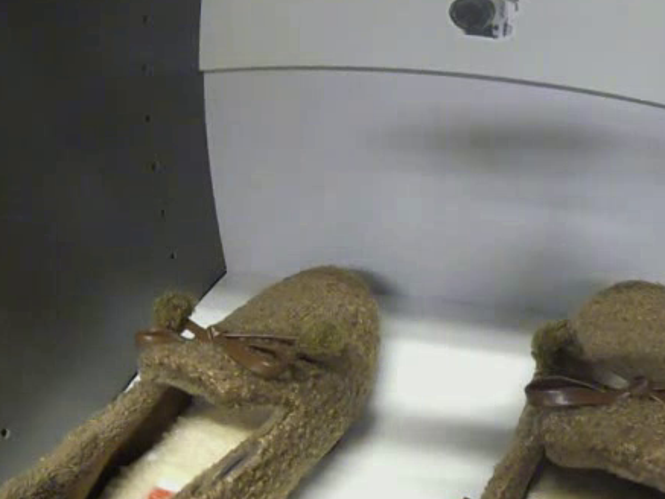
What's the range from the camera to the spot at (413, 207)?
281 millimeters

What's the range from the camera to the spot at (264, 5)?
253 millimeters

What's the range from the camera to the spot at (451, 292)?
299 millimeters

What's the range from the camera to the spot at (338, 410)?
185 millimeters

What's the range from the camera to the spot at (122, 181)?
244 millimeters

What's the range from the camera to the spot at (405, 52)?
241 millimeters

